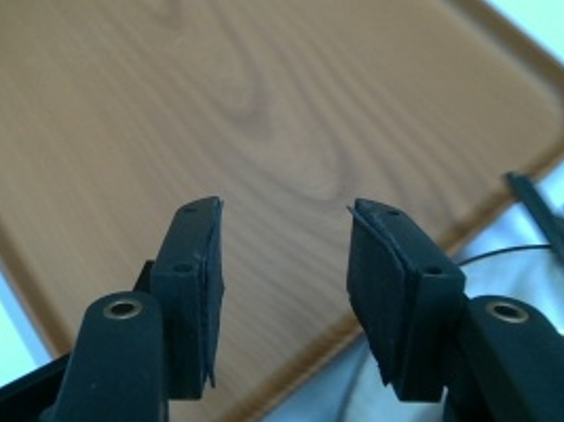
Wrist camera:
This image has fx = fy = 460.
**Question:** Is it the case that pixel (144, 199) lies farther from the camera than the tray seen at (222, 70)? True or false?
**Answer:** false

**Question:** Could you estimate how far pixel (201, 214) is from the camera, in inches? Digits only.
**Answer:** 3.7

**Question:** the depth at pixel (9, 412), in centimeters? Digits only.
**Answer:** 5.9

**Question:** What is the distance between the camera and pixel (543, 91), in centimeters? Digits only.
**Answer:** 24.3

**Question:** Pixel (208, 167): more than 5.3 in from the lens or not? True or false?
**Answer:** true

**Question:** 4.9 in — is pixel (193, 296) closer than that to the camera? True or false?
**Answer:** true

